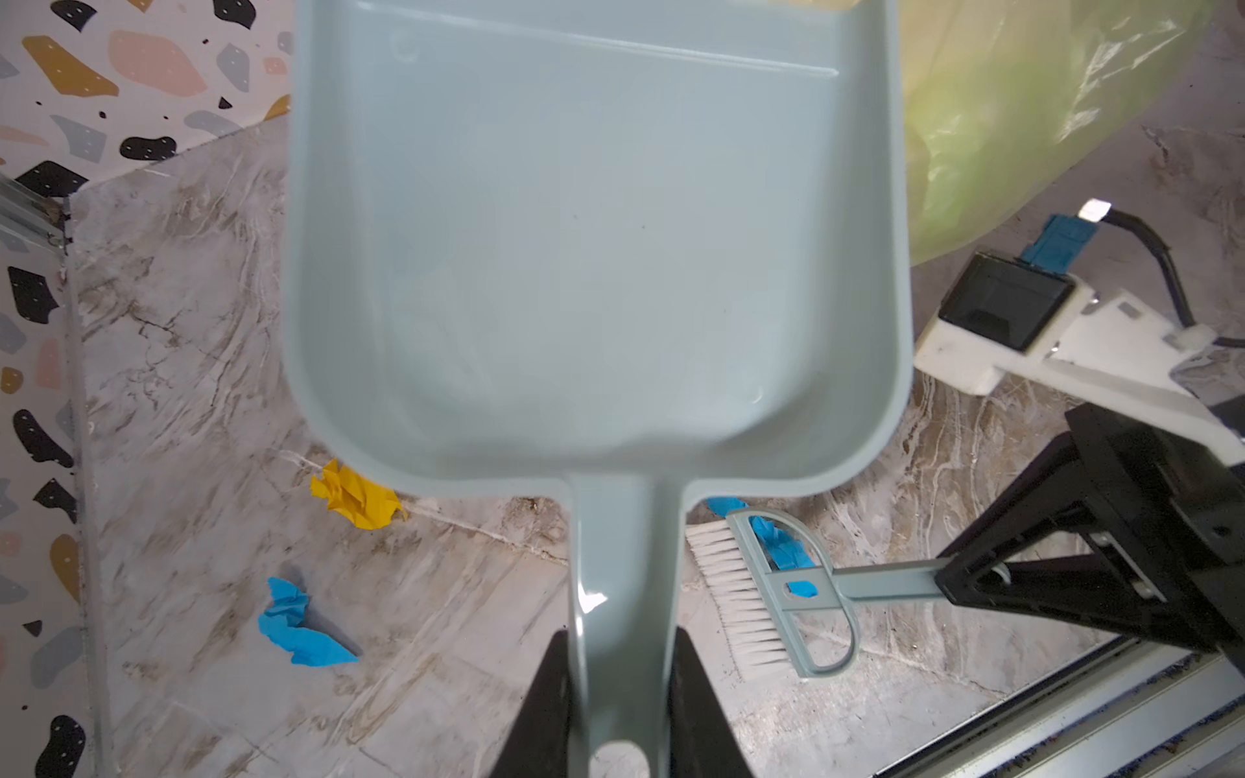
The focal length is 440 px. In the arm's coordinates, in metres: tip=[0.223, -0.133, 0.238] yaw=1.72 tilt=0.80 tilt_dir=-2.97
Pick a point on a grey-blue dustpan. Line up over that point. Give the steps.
Grey-blue dustpan: at (591, 235)
Where the gripper would land: (610, 664)
Error right in the image ≈ -0.003 m
Error up in the image ≈ 0.088 m
Image right, in the arm's axes = (cos(yaw), sin(yaw)) = (cos(1.72), sin(1.72)) = (-0.149, 0.989)
Image up, in the arm's axes = (-sin(yaw), cos(yaw)) = (-0.989, -0.149)
Move = error right × image right + error up × image up = -0.003 × (-0.149, 0.989) + 0.088 × (-0.989, -0.149) = (-0.087, -0.016) m
New position = tip + move = (0.223, -0.133) + (-0.087, -0.016) = (0.136, -0.149) m
Distance to move = √((-0.087)² + (-0.016)²) = 0.088 m
Lined up already (within 0.02 m)? 0.088 ≥ 0.02, so no
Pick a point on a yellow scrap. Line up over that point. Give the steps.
Yellow scrap: at (358, 497)
Where the gripper would land: (610, 664)
Error right in the image ≈ -0.198 m
Error up in the image ≈ 0.069 m
Image right, in the arm's axes = (cos(yaw), sin(yaw)) = (cos(1.72), sin(1.72)) = (-0.149, 0.989)
Image up, in the arm's axes = (-sin(yaw), cos(yaw)) = (-0.989, -0.149)
Move = error right × image right + error up × image up = -0.198 × (-0.149, 0.989) + 0.069 × (-0.989, -0.149) = (-0.039, -0.206) m
New position = tip + move = (0.223, -0.133) + (-0.039, -0.206) = (0.184, -0.339) m
Distance to move = √((-0.039)² + (-0.206)²) = 0.210 m
Lined up already (within 0.02 m)? 0.210 ≥ 0.02, so no
